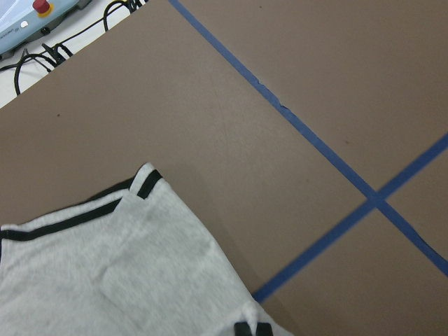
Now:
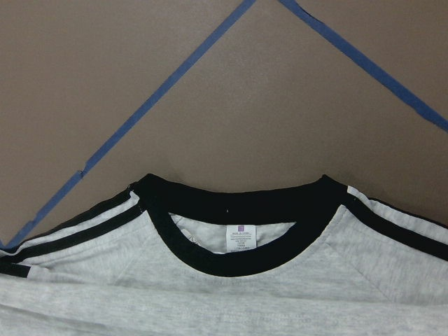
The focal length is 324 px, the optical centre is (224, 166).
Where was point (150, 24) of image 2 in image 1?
[231, 219]
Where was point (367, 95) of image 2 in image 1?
out of view
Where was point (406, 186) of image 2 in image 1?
out of view
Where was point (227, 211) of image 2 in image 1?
out of view
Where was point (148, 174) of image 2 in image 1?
out of view
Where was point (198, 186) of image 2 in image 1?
out of view
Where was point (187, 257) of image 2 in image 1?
out of view
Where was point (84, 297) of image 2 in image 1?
out of view
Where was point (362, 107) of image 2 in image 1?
out of view
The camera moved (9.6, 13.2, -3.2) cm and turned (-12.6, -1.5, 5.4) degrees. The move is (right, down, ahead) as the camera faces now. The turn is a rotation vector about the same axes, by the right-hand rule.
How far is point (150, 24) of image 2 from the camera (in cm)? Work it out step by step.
Match in image 1: (231, 219)
Lens distortion: small
Corrected for the turn = (231, 219) rotated by (12.6, 1.5, -5.4) degrees = (241, 146)
Disparity in y = 146 - 24 = 122 px
Pixels from centre = 146 - 166 = -20 px
Depth = (focal length · move down - pixels from centre · move ahead) / disparity = (324 · 13.2 - (-20) · (-3.2)) / 122 = (4276.8 - 64) / 122 = 4212.8 / 122 = 34.5 cm
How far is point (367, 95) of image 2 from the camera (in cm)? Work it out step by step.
Match in image 1: out of view, so can't triangulate
Depth by eye ≈ 27.3 cm
